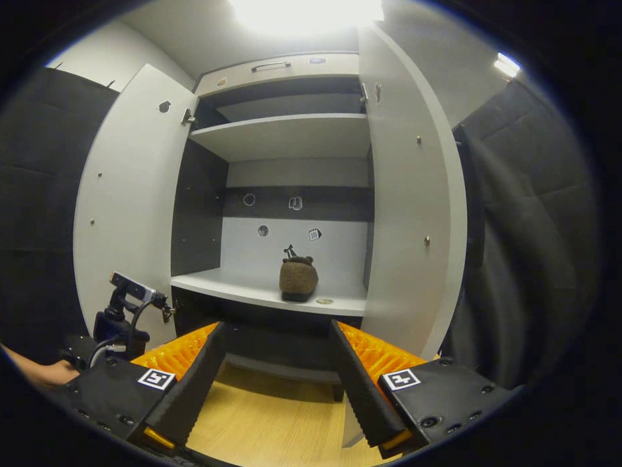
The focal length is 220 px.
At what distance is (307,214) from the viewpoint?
25.96 inches

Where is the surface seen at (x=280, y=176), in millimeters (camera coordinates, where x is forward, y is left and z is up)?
(673, 96, 213)

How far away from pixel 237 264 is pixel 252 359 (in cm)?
37.4

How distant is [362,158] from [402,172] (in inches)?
18.82

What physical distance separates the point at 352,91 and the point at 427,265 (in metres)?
0.573

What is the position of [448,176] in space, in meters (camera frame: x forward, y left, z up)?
(0.113, -0.092, 0.042)

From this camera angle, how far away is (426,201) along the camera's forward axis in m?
0.151

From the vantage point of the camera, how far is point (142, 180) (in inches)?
12.55

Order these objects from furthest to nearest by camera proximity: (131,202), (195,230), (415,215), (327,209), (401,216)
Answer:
(327,209)
(195,230)
(131,202)
(401,216)
(415,215)

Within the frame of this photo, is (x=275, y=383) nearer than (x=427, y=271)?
No

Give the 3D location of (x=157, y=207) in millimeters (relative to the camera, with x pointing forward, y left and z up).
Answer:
(374, 333, 69)

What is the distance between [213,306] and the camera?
23.95 inches

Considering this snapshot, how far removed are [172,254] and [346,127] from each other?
0.546m

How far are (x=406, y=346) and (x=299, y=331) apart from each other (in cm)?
51.6

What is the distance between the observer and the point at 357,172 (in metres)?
0.641

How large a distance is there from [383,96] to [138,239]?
20.53 inches

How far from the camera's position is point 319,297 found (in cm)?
43.5

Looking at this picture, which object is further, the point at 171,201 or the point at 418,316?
the point at 171,201

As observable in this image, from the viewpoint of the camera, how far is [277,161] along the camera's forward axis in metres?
0.677

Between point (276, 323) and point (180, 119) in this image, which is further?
point (276, 323)

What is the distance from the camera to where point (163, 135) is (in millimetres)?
350

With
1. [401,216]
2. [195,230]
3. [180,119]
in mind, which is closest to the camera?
[401,216]

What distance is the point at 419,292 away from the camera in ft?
0.488
